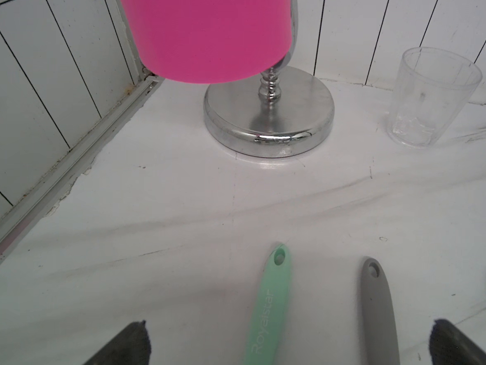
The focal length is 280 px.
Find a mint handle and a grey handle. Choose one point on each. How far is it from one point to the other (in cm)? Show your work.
Mint handle: pixel (266, 312), depth ~ 17.1 cm
Grey handle: pixel (381, 320), depth ~ 17.1 cm
Gap across the image ~ 7.1 cm
Depth gap = 17.1 - 17.1 = 0.0 cm
Total distance = sqrt(gap across the image**2 + depth gap**2) = sqrt(7.1**2 + 0.0**2) = 7.1 cm
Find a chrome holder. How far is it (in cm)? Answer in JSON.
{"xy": [269, 119], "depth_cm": 27.8}
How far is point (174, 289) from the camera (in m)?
0.180
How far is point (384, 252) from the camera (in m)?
0.210
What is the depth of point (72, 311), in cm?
16.7
